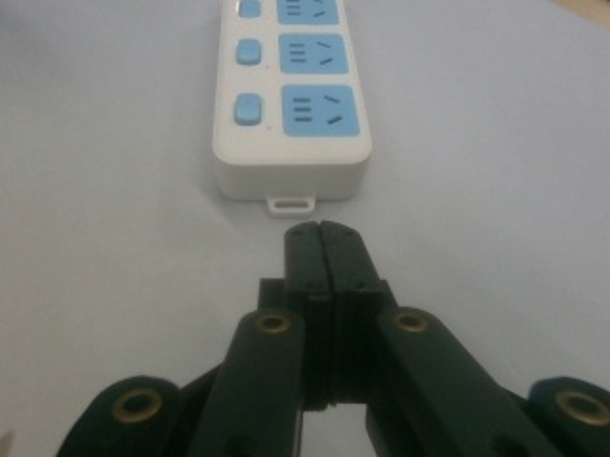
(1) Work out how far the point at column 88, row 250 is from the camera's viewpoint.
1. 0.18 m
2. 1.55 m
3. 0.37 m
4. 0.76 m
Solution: 1. 0.18 m
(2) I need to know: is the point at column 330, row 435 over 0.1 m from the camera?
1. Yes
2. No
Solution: 1. Yes
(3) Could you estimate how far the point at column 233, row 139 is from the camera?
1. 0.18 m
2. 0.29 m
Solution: 1. 0.18 m
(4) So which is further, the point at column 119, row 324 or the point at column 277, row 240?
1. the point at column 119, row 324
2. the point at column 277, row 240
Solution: 2. the point at column 277, row 240
